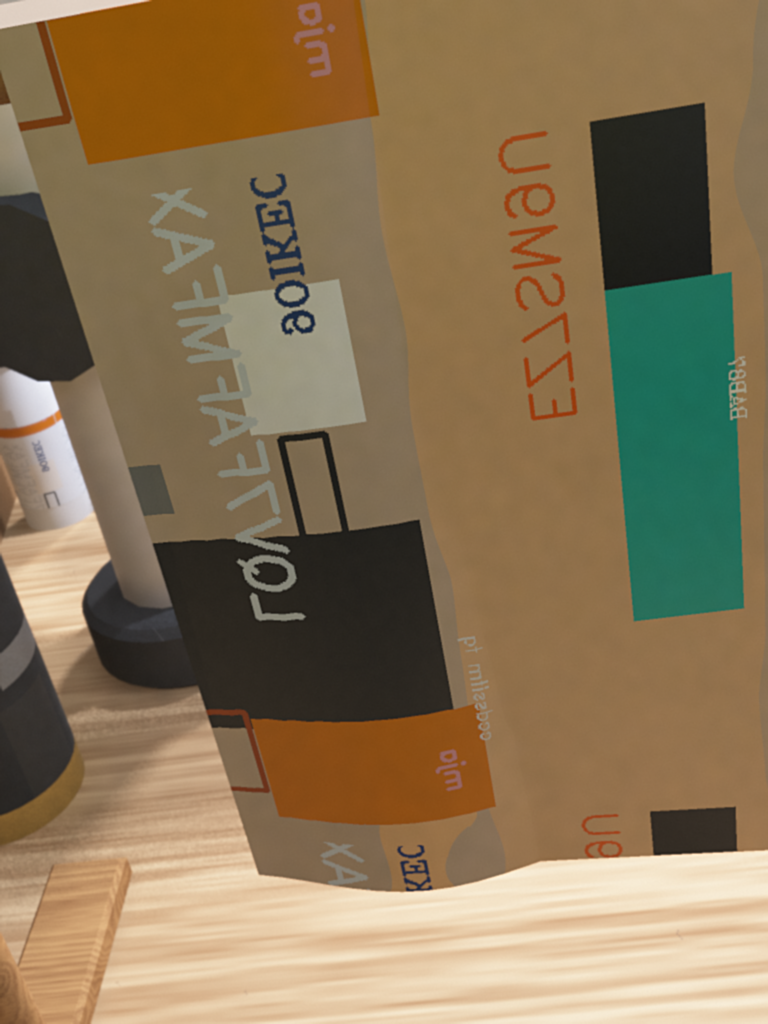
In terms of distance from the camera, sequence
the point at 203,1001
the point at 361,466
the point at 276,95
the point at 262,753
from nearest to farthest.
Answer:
the point at 276,95, the point at 361,466, the point at 262,753, the point at 203,1001

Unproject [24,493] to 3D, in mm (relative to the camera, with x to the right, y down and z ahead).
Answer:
(-212, -11, 710)

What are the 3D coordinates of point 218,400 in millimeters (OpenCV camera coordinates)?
(-36, -24, 258)

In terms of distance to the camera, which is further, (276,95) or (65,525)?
(65,525)

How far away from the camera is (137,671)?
0.56m

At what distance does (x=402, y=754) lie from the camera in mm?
299

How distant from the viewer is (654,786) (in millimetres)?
304

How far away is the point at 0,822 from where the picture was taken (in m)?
0.49

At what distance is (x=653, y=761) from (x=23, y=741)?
281mm

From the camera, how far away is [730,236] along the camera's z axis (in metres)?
0.23

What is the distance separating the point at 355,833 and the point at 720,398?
14.7 centimetres

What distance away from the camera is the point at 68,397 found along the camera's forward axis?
511 millimetres

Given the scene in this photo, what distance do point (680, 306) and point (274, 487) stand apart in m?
0.10

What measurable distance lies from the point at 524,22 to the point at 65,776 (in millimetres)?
385

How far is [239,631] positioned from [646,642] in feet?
0.32

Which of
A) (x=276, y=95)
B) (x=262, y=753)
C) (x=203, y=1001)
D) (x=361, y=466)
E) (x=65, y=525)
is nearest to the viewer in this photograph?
(x=276, y=95)

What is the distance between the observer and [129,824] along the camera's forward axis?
492mm

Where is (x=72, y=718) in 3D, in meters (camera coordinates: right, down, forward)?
(-0.145, 0.096, 0.560)

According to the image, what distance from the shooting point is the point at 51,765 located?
1.630ft

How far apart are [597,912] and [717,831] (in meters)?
0.12

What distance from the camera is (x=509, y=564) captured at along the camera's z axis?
27.4 centimetres
